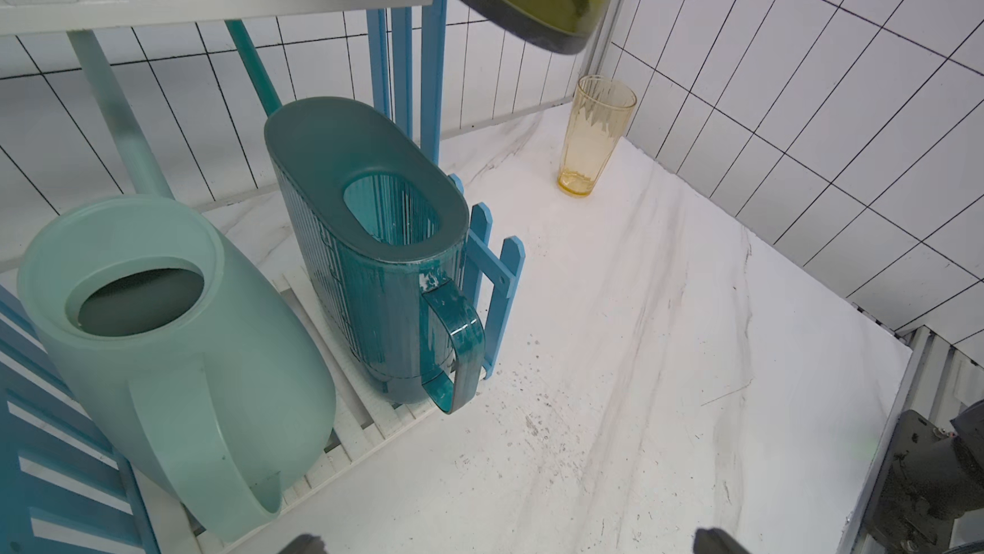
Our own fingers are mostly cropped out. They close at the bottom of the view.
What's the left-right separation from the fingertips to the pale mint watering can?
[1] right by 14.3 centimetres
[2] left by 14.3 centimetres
2

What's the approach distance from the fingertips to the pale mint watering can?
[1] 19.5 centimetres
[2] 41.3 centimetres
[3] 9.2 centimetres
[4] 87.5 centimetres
3

